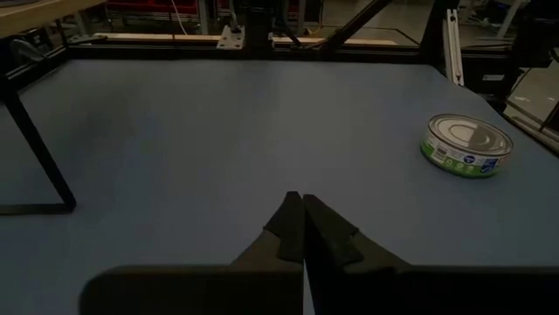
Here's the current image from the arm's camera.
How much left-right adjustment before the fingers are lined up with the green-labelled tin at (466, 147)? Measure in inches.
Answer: Should be 7.1 inches to the right.
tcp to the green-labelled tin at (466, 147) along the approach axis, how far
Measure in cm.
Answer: About 18.1 centimeters along the axis.
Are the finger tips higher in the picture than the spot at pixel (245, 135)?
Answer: No.
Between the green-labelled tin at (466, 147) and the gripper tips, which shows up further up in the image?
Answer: In the image, the green-labelled tin at (466, 147) appears further up.
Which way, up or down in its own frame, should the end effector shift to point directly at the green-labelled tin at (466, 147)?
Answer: Move down.
